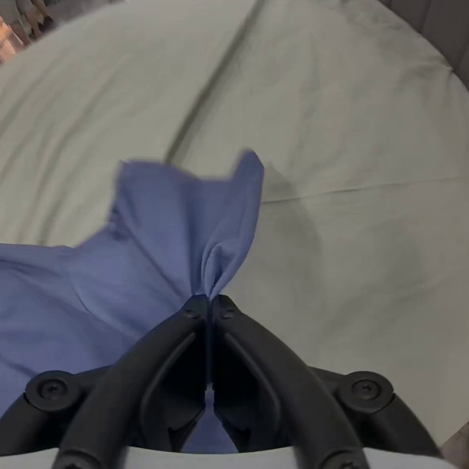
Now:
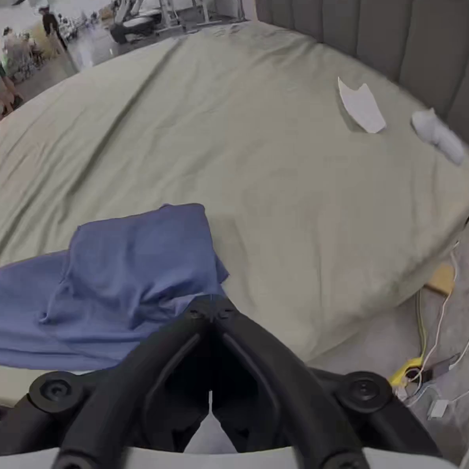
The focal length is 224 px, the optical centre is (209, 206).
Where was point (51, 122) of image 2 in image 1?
[57, 92]
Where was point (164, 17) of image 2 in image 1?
out of view
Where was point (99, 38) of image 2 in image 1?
out of view
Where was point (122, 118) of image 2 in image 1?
[174, 136]
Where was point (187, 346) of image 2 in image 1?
on the gripper
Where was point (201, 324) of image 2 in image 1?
on the gripper
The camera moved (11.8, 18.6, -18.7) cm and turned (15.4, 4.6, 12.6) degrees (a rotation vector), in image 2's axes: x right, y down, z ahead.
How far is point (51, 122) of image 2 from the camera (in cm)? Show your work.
Same point in image 1: (57, 92)
Lens distortion: too large to triangulate
Depth ≈ 51.5 cm
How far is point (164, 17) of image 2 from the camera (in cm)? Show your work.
Same point in image 1: out of view, so can't triangulate
Depth ≈ 297.8 cm
